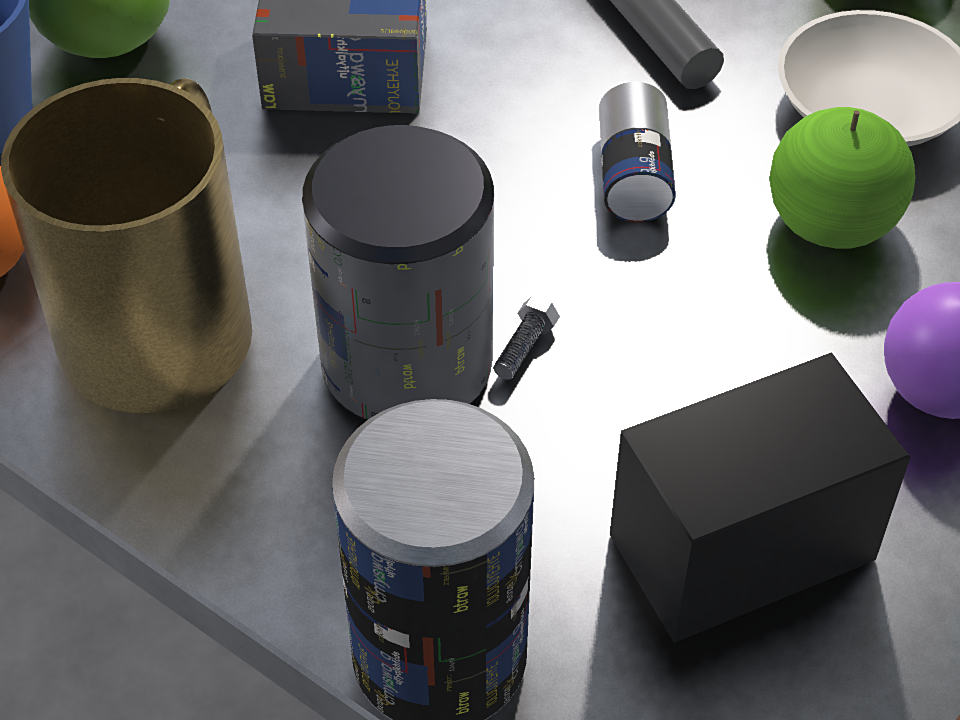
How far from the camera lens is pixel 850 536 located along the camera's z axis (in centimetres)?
64.6

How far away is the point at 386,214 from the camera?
2.100ft

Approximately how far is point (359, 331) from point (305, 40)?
19.8 cm

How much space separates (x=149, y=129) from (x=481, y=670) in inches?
10.61

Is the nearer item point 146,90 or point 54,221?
point 54,221

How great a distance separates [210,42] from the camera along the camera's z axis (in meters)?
0.869

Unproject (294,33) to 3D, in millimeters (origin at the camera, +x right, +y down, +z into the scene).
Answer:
(-87, -154, 800)

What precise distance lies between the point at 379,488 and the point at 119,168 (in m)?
0.244

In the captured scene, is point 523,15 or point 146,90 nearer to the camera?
point 146,90

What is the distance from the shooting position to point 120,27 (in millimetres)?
825

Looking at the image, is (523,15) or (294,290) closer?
(294,290)

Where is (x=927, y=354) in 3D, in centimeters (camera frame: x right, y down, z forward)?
(18.0, -0.2, 68.1)

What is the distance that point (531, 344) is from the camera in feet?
2.399

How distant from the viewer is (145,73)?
0.854 m

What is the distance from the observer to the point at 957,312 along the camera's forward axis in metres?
0.681

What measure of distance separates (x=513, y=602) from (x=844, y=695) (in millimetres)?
145

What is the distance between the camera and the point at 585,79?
2.795 ft
